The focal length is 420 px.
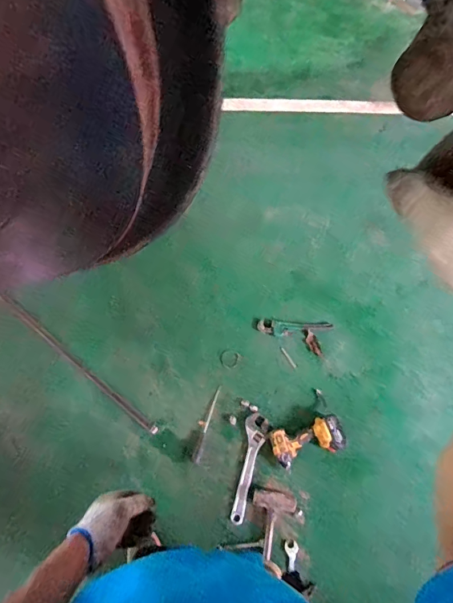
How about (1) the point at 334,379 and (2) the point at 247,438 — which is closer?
(2) the point at 247,438

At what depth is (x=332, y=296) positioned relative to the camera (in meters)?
1.76

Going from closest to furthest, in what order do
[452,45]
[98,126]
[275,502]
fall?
1. [452,45]
2. [275,502]
3. [98,126]

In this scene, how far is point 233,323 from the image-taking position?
1737 mm

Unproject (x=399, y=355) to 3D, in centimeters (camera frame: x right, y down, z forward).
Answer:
(64.2, 20.2, 155.3)

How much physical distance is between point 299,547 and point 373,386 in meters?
0.61

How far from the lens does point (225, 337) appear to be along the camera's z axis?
1700 mm

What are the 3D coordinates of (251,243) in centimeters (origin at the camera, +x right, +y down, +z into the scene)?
(11.5, -27.1, 193.1)

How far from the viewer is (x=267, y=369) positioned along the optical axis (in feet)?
5.28

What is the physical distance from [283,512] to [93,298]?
1.04m

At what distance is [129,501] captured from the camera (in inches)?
24.72

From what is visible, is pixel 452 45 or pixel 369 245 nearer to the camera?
pixel 452 45

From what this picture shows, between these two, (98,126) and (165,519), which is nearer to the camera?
(165,519)

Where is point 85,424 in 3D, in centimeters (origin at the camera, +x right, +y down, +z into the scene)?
(-51.6, 44.9, 152.9)

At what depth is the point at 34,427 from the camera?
1.51m

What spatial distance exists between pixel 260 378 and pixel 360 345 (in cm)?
42.8

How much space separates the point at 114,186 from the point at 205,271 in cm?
51.3

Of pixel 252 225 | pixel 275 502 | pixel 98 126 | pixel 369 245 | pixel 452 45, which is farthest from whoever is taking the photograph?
pixel 252 225

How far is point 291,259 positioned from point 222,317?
415mm

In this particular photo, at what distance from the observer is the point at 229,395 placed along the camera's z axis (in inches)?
61.67

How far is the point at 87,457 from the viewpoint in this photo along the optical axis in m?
1.48

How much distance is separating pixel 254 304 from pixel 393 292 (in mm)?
556

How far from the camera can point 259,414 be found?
4.953 feet
